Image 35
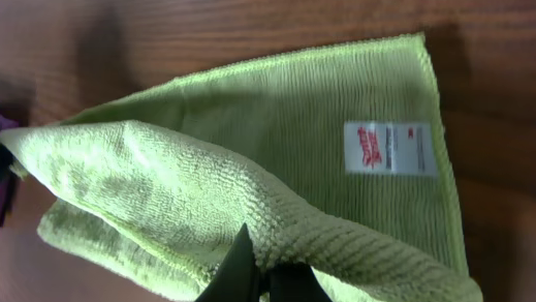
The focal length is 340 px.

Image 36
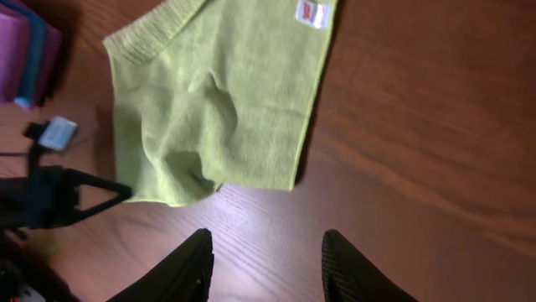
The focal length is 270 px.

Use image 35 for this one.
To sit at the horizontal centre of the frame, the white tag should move left.
